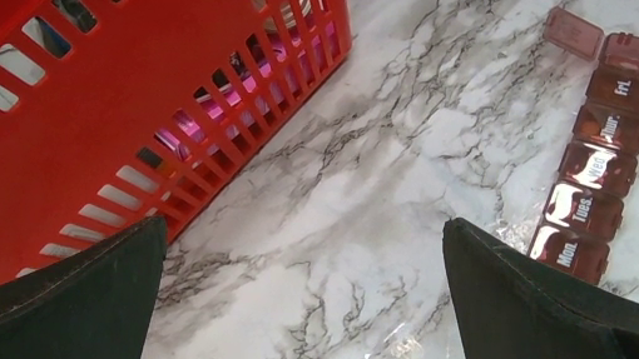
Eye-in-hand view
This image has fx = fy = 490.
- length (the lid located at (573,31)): 3.9 cm
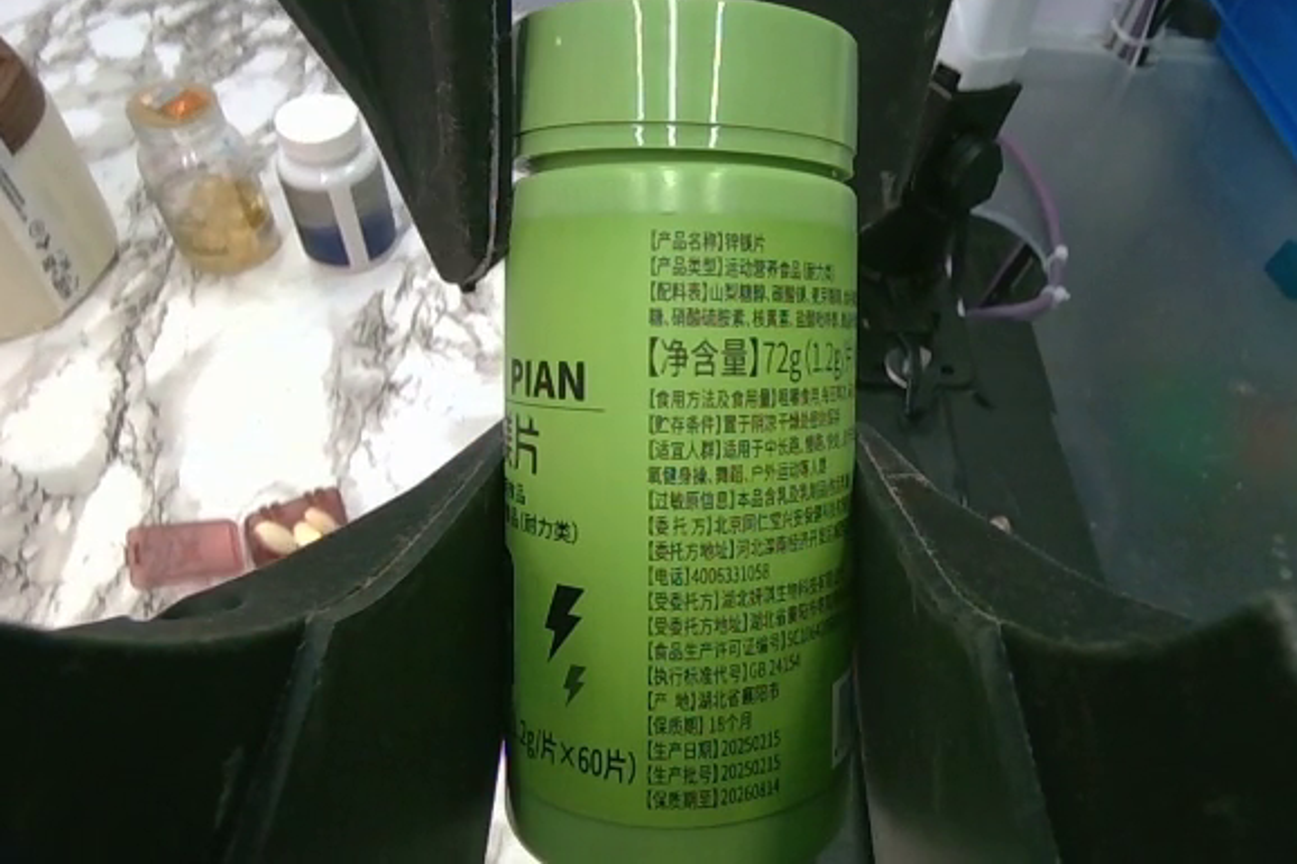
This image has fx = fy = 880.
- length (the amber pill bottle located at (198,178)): 10.1 cm
